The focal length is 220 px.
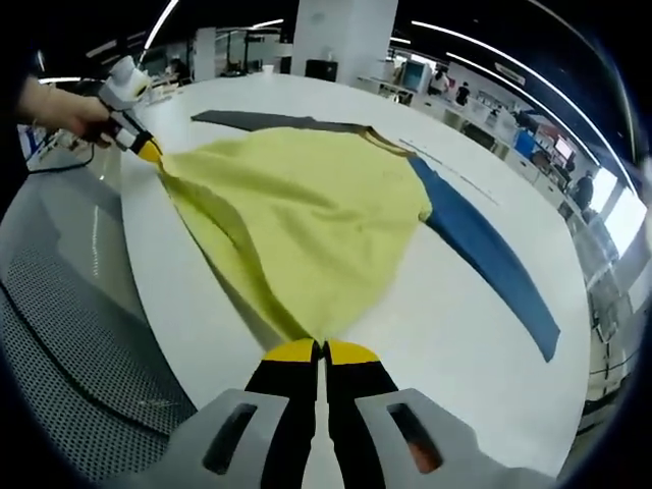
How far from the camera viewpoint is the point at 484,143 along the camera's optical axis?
2092mm

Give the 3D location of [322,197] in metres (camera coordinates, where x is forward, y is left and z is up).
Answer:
(0.249, -0.001, 0.056)

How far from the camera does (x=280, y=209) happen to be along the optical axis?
0.235 metres

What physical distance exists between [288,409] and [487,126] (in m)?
2.573

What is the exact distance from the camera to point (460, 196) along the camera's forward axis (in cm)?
32.4

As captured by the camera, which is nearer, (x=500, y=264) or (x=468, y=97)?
(x=500, y=264)

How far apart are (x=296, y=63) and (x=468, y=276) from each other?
3.606 meters

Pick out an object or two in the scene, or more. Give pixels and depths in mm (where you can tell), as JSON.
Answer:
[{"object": "dark cable", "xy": [66, 376]}, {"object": "round white table", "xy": [478, 336], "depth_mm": 165}]

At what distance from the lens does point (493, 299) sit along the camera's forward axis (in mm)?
196

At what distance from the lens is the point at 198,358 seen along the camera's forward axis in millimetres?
130

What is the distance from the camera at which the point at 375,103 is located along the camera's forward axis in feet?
2.429

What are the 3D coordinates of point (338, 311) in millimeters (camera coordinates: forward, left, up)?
(162, -13, -51)

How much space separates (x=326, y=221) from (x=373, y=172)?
142 millimetres

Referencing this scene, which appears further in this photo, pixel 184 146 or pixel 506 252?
pixel 184 146

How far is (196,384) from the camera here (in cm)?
11.5

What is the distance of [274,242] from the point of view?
20.6cm

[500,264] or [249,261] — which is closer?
[249,261]

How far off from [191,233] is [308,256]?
0.133 meters
